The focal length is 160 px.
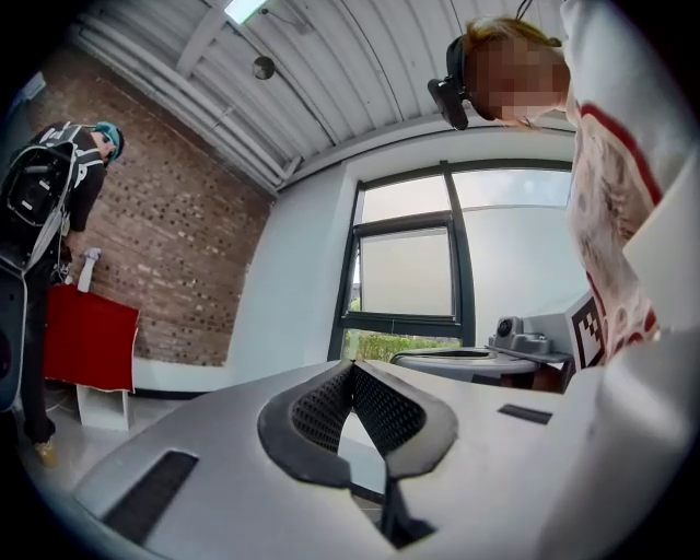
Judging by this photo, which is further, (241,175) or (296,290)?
(241,175)

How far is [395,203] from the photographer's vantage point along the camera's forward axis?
4.970 ft

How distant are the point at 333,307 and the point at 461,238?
1077 mm

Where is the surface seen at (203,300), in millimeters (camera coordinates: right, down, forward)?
(-1408, 212, 1282)

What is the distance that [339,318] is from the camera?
126.9 cm

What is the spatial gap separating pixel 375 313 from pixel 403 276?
0.371m

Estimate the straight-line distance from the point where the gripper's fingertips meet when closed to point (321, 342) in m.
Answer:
1.106

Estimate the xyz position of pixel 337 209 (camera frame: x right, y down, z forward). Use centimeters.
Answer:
(-10.6, -59.7, 136.1)

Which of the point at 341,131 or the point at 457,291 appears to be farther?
the point at 341,131

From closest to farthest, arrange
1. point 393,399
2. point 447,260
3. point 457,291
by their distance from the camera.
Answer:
point 393,399 < point 457,291 < point 447,260

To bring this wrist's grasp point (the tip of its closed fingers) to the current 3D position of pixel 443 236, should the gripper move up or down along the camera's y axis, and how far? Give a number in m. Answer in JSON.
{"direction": "up", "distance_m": 0.390}

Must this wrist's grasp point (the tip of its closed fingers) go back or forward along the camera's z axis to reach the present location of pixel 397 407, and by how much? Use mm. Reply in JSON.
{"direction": "back", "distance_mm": 44}

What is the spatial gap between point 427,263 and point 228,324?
2.000 meters

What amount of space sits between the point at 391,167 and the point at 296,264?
4.549ft

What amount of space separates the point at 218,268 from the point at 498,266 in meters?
2.440

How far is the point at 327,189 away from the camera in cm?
153.5

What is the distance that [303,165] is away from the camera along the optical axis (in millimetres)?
1792

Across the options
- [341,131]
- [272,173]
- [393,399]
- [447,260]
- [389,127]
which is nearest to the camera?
[393,399]

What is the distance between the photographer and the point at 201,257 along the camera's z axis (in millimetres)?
1272

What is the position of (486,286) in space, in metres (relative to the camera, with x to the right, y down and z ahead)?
(0.931, 0.052, 0.936)

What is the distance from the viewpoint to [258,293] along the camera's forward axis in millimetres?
1471

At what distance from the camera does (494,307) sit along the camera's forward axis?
0.868m

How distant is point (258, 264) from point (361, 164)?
1.540 m

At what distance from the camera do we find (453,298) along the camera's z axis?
39.08 inches

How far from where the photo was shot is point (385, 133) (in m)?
1.264

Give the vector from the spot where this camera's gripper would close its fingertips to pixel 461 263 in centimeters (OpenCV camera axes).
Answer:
(73.5, -15.6, 86.7)

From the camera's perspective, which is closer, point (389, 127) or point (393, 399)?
point (393, 399)
